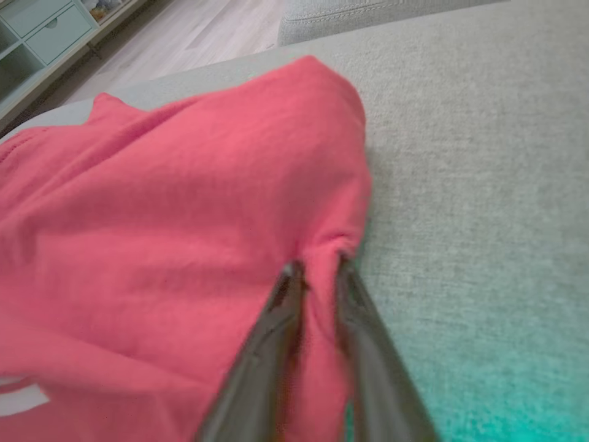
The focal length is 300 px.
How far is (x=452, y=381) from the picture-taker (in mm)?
72

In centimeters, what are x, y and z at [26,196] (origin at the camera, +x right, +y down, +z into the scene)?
(-13.3, -1.2, 15.6)

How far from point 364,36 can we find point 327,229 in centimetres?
18.5

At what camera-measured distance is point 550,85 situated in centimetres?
12.1

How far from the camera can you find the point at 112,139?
13.8 centimetres

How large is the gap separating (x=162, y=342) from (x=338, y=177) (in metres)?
0.08

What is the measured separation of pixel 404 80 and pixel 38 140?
203mm

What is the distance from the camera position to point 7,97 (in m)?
1.63

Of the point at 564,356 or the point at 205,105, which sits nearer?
the point at 564,356

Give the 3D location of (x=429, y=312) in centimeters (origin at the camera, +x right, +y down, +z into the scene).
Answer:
(3.9, 2.7, 8.3)

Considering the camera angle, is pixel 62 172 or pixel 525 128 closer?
pixel 525 128

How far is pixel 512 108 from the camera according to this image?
120 mm

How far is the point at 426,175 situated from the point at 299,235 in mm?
55

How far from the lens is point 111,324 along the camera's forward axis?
10.7 cm

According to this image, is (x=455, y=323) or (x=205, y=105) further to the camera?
(x=205, y=105)

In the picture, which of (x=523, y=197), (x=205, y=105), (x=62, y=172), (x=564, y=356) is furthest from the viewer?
(x=62, y=172)

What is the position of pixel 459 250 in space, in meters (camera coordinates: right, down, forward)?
(0.052, 0.009, 0.091)

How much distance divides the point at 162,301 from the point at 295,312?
54 millimetres

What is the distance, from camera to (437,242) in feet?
0.31

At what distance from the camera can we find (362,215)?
98 mm

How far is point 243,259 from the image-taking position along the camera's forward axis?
102 millimetres

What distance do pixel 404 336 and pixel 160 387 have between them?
7.4 cm

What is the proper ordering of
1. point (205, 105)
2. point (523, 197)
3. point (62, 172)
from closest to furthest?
point (523, 197)
point (205, 105)
point (62, 172)
